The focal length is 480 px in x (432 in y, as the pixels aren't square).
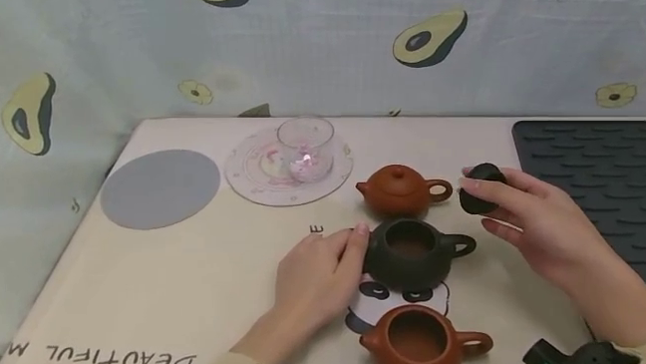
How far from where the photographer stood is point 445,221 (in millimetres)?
572

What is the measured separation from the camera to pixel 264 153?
2.226ft

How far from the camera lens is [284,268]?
50.7 centimetres

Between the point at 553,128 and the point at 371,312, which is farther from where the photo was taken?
the point at 553,128

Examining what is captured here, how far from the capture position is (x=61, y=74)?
0.533m

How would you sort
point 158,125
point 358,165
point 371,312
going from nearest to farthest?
point 371,312, point 358,165, point 158,125

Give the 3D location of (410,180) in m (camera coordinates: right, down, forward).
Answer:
(0.104, -0.003, 0.569)

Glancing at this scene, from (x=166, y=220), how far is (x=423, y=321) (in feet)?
1.061

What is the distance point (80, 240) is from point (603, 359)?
0.544 metres

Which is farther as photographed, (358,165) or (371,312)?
(358,165)

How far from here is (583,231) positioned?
1.311 ft

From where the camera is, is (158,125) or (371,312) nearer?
(371,312)

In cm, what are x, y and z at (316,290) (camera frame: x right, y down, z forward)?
(-0.6, 11.1, 46.2)

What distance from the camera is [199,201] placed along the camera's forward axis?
24.26 inches

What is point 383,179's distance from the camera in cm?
56.6

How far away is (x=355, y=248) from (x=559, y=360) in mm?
201

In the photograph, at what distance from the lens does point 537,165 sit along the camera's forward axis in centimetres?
64.4

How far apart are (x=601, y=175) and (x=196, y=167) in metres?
0.536

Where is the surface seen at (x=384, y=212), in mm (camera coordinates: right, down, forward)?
(72, 38, 568)

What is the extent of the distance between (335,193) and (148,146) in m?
0.292

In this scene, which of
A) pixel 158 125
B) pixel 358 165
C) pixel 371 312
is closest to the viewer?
pixel 371 312

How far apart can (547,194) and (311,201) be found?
0.277 meters

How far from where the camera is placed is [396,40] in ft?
2.014
